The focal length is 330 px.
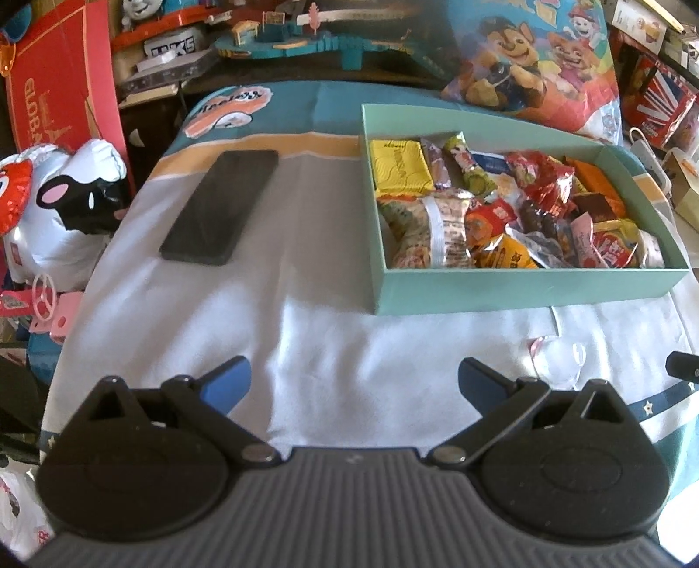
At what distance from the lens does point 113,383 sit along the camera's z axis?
75 mm

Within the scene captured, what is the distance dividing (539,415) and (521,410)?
0.013 metres

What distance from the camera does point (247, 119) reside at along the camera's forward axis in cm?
41.9

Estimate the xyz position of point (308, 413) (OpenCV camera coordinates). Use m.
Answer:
(-0.030, 0.088, 0.205)

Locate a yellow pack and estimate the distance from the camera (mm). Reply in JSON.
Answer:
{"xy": [400, 163], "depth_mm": 323}

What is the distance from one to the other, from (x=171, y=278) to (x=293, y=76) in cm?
44.5

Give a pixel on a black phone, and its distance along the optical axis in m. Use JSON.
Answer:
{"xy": [221, 205], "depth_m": 0.303}

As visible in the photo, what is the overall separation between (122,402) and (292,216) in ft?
0.835

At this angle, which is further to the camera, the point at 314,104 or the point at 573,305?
the point at 314,104

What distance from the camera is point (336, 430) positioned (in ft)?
0.652

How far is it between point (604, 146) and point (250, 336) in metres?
0.536

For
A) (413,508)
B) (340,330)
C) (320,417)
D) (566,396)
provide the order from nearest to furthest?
(413,508) < (566,396) < (320,417) < (340,330)

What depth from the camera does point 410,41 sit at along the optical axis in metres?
0.498

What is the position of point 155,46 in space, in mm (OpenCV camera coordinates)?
(-445, -531, 485)

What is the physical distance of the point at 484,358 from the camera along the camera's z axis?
23.2cm

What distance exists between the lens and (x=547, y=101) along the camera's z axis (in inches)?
16.55

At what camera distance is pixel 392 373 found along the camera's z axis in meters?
0.223

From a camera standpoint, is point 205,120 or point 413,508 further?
point 205,120

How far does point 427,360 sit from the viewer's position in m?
0.229
